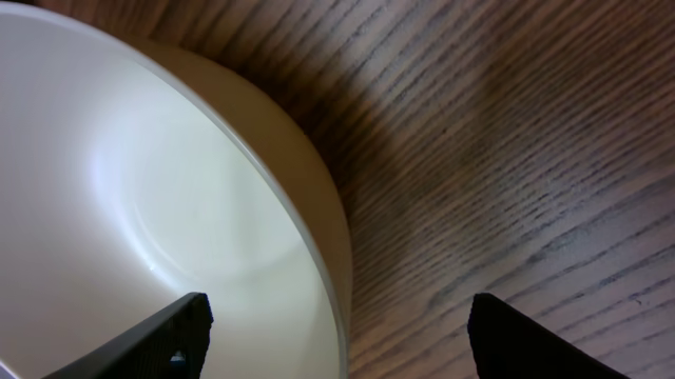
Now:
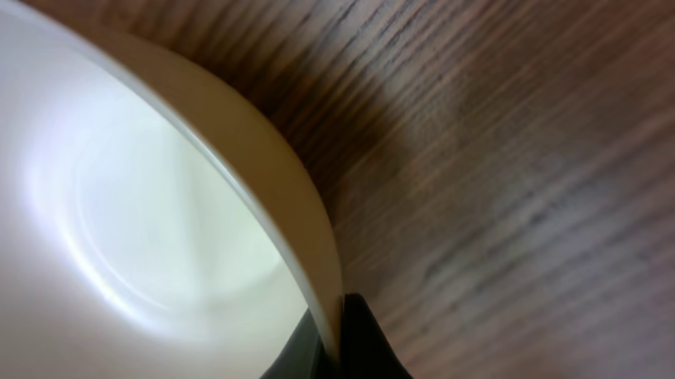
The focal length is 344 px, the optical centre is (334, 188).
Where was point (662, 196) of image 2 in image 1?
[652, 246]
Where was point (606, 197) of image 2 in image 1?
[599, 244]
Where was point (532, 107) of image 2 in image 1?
[529, 161]
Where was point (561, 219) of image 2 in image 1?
[556, 261]
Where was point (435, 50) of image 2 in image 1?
[441, 106]
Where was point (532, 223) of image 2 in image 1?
[529, 263]
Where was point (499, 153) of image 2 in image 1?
[499, 199]
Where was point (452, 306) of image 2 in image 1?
[454, 334]
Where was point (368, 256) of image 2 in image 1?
[376, 284]
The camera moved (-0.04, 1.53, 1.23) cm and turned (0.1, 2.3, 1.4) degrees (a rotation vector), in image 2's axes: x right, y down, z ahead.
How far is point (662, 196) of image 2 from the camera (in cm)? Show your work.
Same point in image 1: (652, 246)
Lens distortion: small
Corrected for the turn = (652, 246) rotated by (-0.1, -2.3, -1.4) degrees = (629, 237)
Disparity in y = 237 - 196 = 41 px
Pixels from centre = 237 - 188 = 49 px
Depth = (focal length * move down - pixels from centre * move ahead) / disparity = (344 * 1.53 - 49 * 1.23) / 41 = (526.32 - 60.27) / 41 = 466.05 / 41 = 11.4 cm
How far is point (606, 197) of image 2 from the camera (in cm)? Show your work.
Same point in image 1: (599, 244)
Lens distortion: small
Corrected for the turn = (599, 244) rotated by (-0.1, -2.3, -1.4) degrees = (579, 237)
Disparity in y = 237 - 197 = 40 px
Pixels from centre = 237 - 188 = 49 px
Depth = (focal length * move down - pixels from centre * move ahead) / disparity = (344 * 1.53 - 49 * 1.23) / 40 = (526.32 - 60.27) / 40 = 466.05 / 40 = 11.7 cm
